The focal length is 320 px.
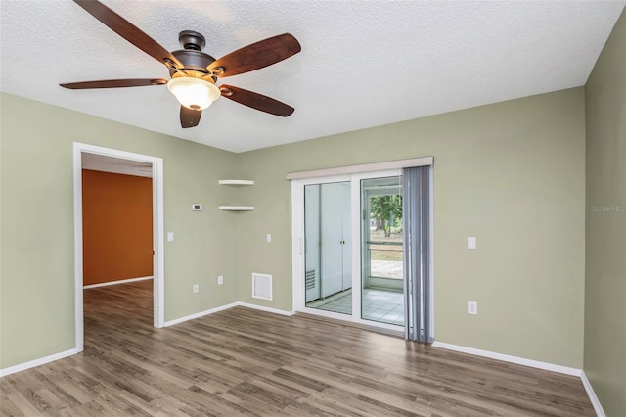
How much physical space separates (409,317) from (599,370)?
1.60 metres

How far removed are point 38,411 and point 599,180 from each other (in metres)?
4.36

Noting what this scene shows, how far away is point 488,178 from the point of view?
3125 millimetres

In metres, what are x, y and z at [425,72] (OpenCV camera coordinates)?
(0.88, -1.05, 2.47)

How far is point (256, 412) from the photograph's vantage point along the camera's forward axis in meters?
2.25

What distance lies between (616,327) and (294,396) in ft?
7.05

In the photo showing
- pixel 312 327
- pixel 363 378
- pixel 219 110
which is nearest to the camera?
pixel 363 378

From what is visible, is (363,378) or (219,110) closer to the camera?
(363,378)

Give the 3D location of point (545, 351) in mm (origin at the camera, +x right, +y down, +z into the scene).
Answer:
(2066, 1274, 2826)

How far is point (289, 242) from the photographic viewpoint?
4578 mm

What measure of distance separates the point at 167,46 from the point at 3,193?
6.91ft

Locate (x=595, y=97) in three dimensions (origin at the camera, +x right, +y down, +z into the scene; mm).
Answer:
(2133, -839, 2402)

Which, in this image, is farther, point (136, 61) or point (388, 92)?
point (388, 92)

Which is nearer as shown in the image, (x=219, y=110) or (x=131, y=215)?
(x=219, y=110)

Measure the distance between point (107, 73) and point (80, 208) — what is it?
5.21 feet

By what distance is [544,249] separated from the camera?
2854mm

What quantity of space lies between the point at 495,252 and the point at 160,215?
383cm

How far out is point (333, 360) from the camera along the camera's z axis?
3053 millimetres

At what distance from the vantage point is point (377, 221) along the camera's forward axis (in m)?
4.00

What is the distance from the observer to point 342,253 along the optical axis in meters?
4.37

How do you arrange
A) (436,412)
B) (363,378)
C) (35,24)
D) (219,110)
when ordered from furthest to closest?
(219,110) > (363,378) > (436,412) > (35,24)

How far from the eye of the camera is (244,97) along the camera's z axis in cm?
219

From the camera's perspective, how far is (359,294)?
4.05m
